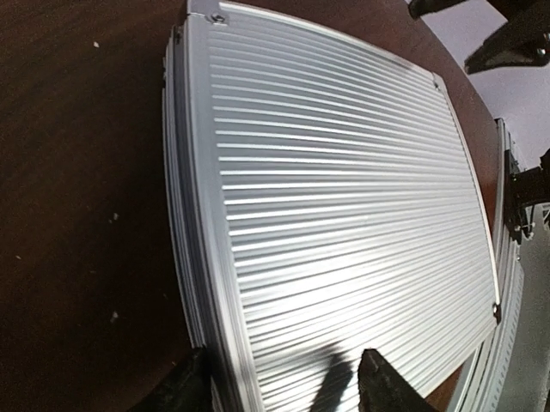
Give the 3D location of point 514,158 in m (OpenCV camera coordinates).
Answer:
(0.498, -0.120, 0.476)

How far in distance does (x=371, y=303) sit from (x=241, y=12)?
14.2 centimetres

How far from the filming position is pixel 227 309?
0.084 meters

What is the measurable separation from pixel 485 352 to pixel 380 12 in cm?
46.1

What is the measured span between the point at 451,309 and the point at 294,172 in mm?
117

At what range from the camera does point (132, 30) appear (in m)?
0.146

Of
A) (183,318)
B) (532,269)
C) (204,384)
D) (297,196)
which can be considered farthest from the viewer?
(532,269)

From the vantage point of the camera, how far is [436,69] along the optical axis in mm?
354

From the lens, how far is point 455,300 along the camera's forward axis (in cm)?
14.0

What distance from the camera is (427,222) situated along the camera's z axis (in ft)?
0.457

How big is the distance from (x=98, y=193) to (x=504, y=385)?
0.501 metres

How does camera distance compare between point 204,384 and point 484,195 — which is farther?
point 484,195

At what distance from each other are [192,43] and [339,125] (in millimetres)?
72

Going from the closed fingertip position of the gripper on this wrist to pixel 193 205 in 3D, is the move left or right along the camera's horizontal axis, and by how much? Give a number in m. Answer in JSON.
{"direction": "left", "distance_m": 0.029}

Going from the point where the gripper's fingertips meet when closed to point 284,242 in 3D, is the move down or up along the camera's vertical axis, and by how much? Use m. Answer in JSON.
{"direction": "up", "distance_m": 0.043}

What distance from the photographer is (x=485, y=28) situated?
374 millimetres

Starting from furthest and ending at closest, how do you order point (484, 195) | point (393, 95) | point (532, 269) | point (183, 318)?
point (532, 269) > point (484, 195) > point (393, 95) > point (183, 318)

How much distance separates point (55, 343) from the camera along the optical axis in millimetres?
95

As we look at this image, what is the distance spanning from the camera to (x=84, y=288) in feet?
0.357

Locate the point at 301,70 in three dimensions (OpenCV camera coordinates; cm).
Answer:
(0.9, -6.5, 12.1)

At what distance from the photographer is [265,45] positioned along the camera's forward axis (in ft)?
0.375

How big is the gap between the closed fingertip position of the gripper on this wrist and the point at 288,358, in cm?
0.5

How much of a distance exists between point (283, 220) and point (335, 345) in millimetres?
51

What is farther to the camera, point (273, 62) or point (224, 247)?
point (273, 62)

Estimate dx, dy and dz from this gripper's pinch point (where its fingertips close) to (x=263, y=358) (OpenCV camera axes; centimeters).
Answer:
(-0.7, -0.6, -0.6)

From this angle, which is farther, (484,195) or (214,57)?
(484,195)

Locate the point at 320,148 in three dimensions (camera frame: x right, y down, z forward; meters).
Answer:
(0.016, -0.027, 0.116)
